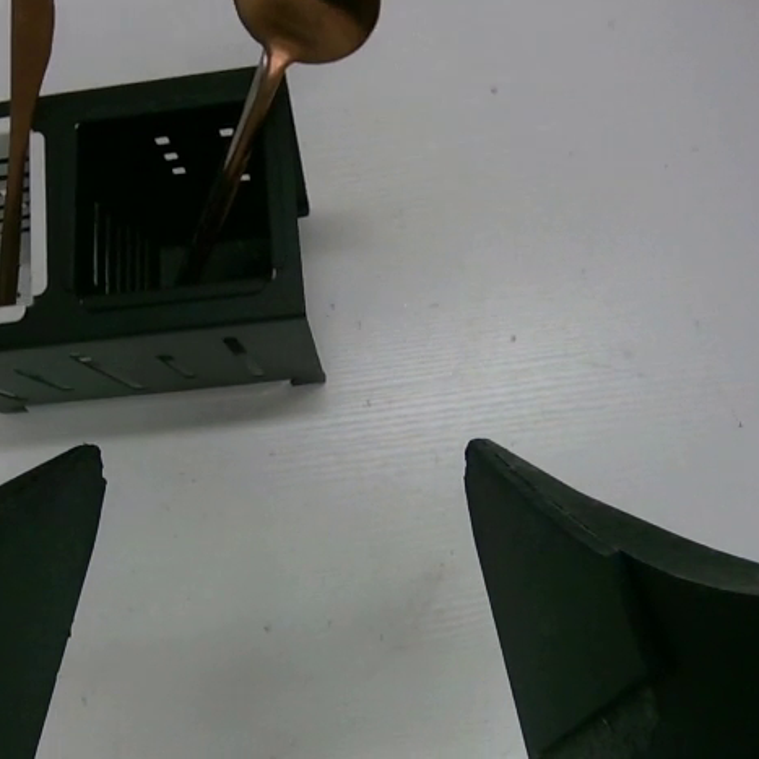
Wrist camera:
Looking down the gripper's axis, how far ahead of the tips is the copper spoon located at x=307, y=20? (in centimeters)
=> Roughly 14.3 cm
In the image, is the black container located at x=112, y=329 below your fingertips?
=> No
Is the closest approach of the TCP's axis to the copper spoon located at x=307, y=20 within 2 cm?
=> No
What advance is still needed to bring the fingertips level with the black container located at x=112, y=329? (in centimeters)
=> Roughly 8.3 cm
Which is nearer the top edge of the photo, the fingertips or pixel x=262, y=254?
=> Pixel x=262, y=254
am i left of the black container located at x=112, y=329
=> No
